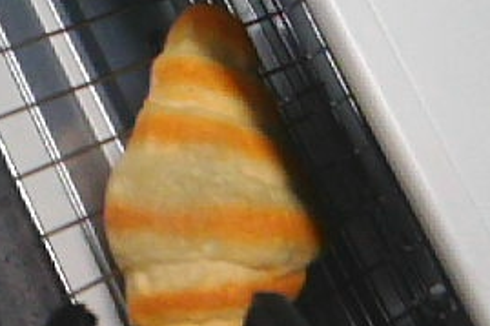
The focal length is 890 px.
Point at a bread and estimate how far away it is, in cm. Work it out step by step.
Pixel: (208, 221)
Edges: (109, 246), (295, 188)
Size in the image = sqrt((295 - 109)^2 + (246 - 188)^2) = 195 px
Real size: about 6.7 cm
Depth = focal length * real size / size in the image = 890 * 6.7 / 195 = 30.6 cm
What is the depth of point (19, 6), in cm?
36.6
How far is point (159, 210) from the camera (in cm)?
29.6
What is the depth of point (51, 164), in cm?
35.5
